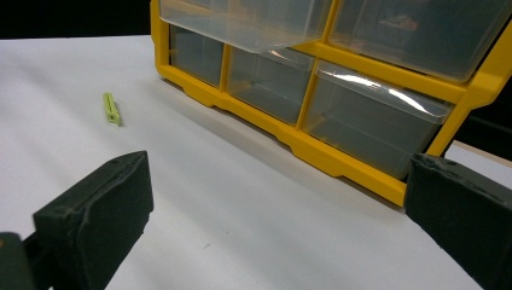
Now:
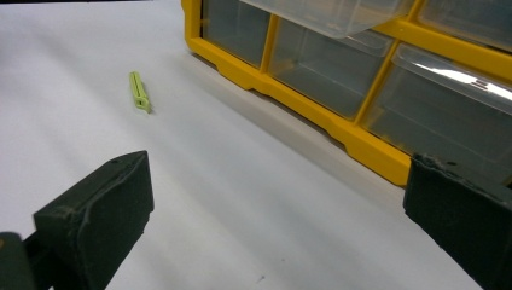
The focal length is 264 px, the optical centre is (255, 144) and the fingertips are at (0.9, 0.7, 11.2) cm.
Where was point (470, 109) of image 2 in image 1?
[385, 112]
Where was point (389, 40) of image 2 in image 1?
[311, 58]
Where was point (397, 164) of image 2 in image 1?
[334, 160]
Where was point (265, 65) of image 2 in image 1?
[223, 85]
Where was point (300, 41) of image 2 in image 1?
[254, 65]
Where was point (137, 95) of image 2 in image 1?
[109, 111]
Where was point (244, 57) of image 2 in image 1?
[208, 80]
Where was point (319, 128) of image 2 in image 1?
[269, 134]
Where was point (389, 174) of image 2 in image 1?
[327, 168]
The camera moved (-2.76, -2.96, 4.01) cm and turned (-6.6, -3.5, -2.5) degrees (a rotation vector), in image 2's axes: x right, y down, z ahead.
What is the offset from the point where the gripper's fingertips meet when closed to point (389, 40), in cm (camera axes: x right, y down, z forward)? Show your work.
Match in image 1: (311, 58)
Lens distortion: small
With the camera's turn undone = (311, 58) rotated by (6.6, 3.5, 2.5) degrees = (336, 24)
Disparity in x = 336 - 389 = -53 px
Pixels from centre = 336 - 255 = 81 px
Depth = (focal length * move right - pixels from centre * move ahead) / disparity = (264 * (-2.76) - 81 * 4.01) / (-53) = (-728.64 - 324.81) / (-53) = -1053.45 / (-53) = 19.9 cm
Right of the camera: about 10.3 cm
Down from the camera: about -7.9 cm
From the fingertips = (right, down, depth) - fingertips = (10.3, -7.9, 19.9) - (0.9, 0.7, 11.2) = (9.4, -8.6, 8.7) cm
Between the fingers? no
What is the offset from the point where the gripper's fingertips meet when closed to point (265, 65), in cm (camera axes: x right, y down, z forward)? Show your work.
Match in image 1: (223, 85)
Lens distortion: small
With the camera's turn undone = (223, 85) rotated by (6.6, 3.5, 2.5) degrees = (242, 51)
Disparity in x = 242 - 265 = -23 px
Pixels from centre = 242 - 255 = -13 px
Depth = (focal length * move right - pixels from centre * move ahead) / disparity = (264 * (-2.76) - (-13) * 4.01) / (-23) = (-728.64 - (-52.13)) / (-23) = -676.51 / (-23) = 29.4 cm
Right of the camera = (x - centre x) * depth / focal length = (265 - 255) * 29.4 / 264 = 1.1 cm
Down from the camera = (y - centre y) * depth / focal length = (65 - 144) * 29.4 / 264 = -8.8 cm
From the fingertips = (right, down, depth) - fingertips = (1.1, -8.8, 29.4) - (0.9, 0.7, 11.2) = (0.2, -9.5, 18.2) cm
Between the fingers? no
